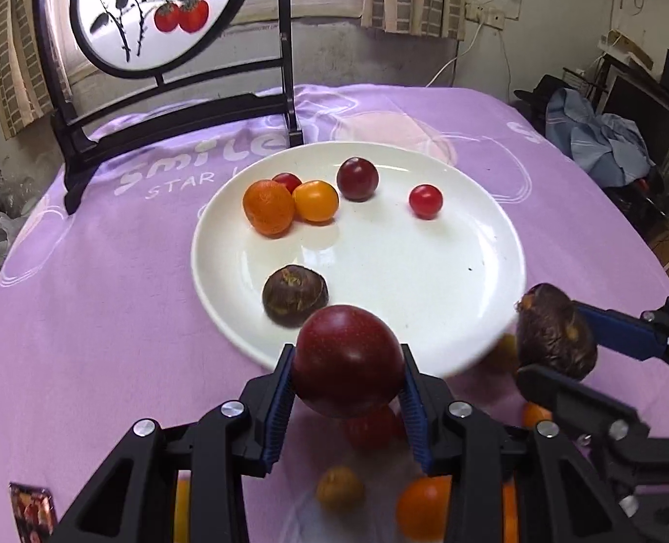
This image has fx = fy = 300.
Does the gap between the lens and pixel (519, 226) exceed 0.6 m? no
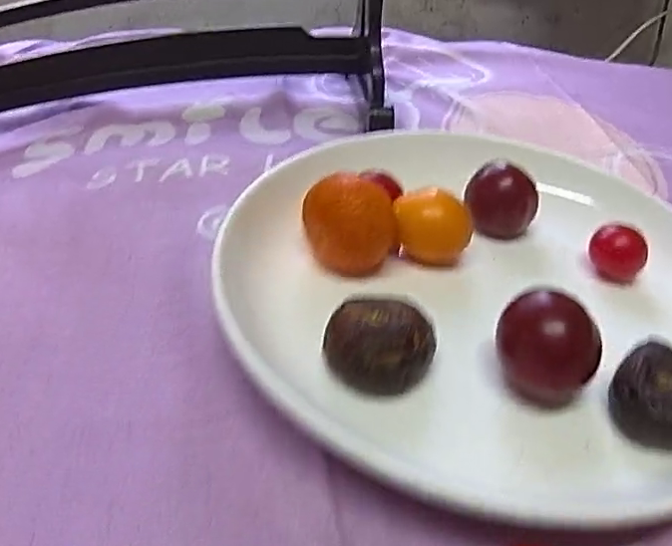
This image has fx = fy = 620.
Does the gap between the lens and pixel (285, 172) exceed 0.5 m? no
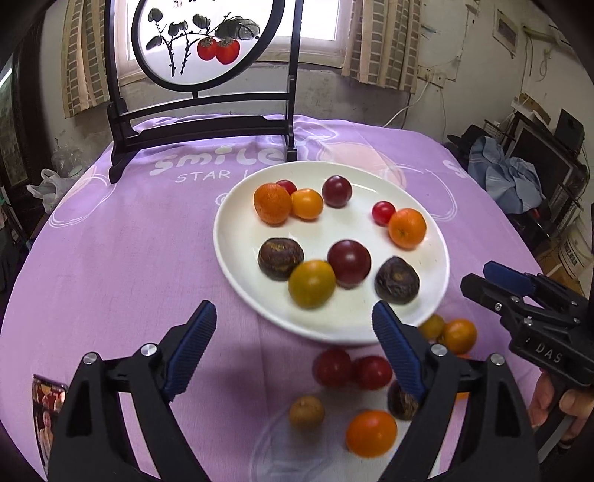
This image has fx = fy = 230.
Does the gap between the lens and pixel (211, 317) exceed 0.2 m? no
